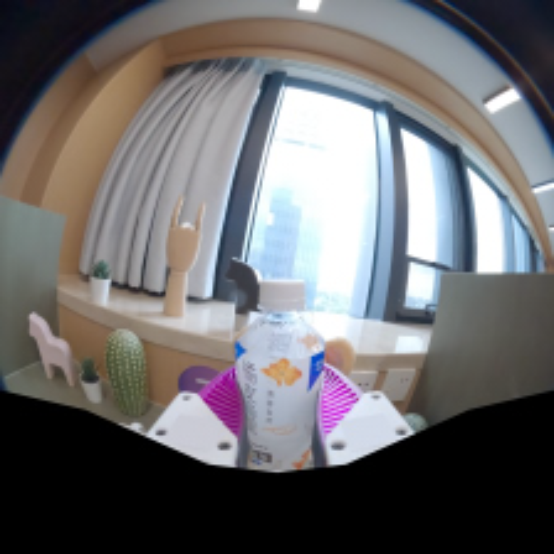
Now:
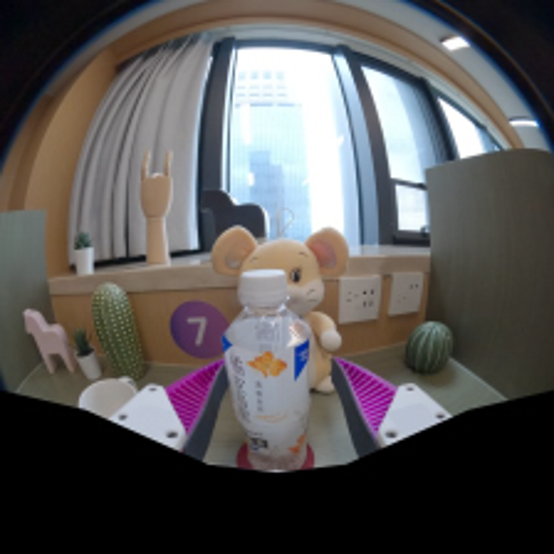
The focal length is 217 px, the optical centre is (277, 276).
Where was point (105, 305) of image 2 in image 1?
[120, 352]
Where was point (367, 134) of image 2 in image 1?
[393, 207]
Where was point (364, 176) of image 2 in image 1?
[382, 249]
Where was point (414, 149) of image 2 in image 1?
[435, 223]
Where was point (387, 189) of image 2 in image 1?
[401, 264]
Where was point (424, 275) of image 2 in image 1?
[416, 371]
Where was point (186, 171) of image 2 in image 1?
[214, 218]
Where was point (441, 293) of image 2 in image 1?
[428, 387]
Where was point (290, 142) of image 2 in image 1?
[318, 202]
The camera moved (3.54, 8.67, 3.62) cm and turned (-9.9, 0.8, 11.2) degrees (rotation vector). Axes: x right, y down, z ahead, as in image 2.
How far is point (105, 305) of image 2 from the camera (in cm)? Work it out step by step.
In image 1: (120, 352)
Lens distortion: too large to triangulate
Estimated depth ≈ 26.9 cm
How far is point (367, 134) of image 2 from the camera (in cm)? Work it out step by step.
In image 1: (393, 207)
Lens distortion: too large to triangulate
Estimated depth ≈ 82.9 cm
